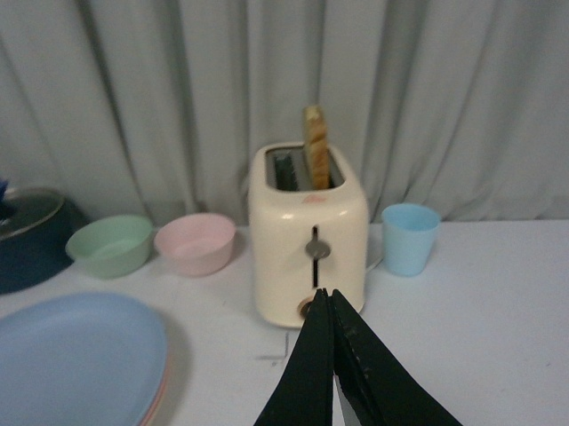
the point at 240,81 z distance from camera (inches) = 18.7
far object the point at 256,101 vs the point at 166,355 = point at 256,101
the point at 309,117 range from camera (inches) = 15.2
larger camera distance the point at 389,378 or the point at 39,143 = point at 39,143
